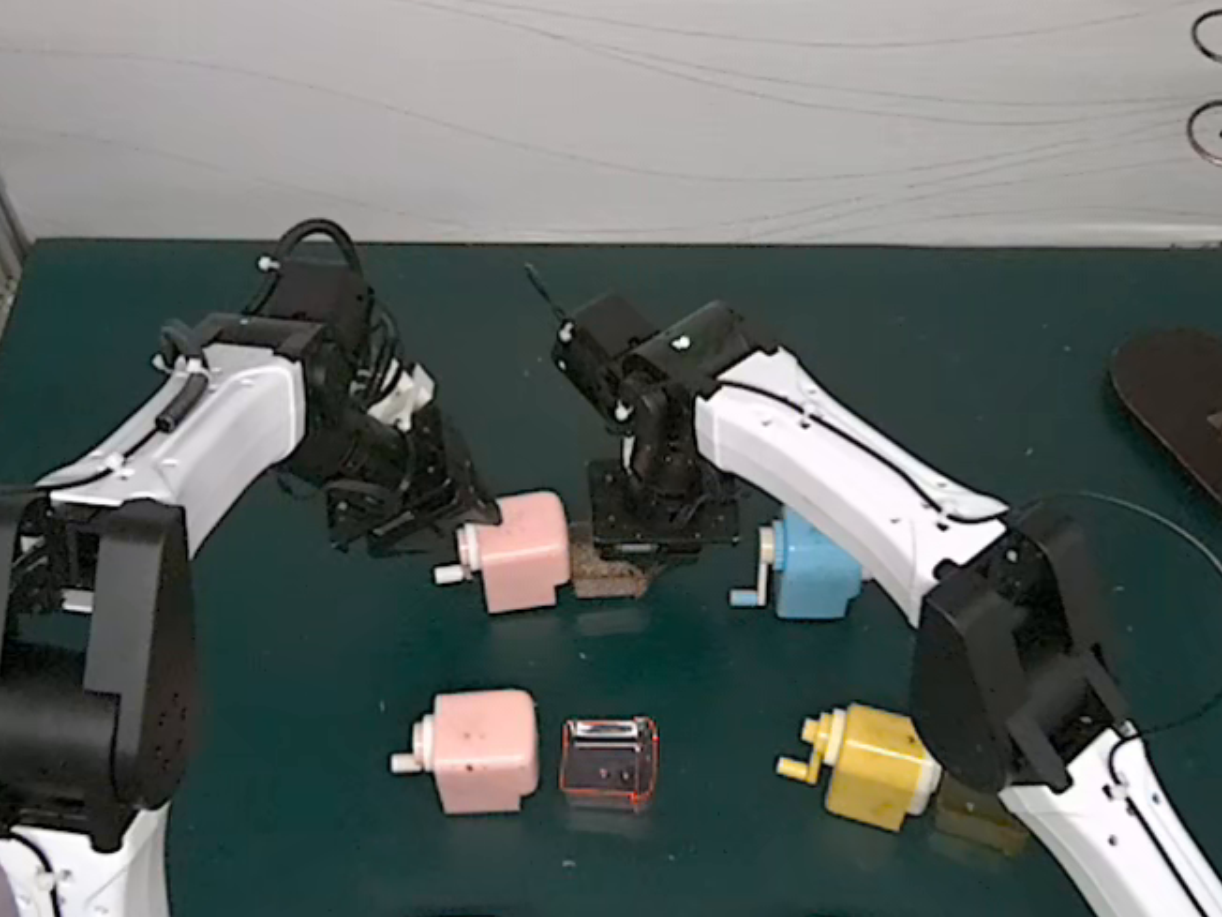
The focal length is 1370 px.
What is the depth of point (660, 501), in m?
0.878
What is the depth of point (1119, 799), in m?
0.675
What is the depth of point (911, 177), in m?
1.221
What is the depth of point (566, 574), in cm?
97.9
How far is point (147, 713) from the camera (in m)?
0.541
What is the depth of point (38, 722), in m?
0.543
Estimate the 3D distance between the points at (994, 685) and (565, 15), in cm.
66.7
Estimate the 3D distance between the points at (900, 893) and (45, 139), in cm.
90.3
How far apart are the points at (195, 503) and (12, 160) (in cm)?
70.4
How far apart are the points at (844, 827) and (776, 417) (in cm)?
32.5
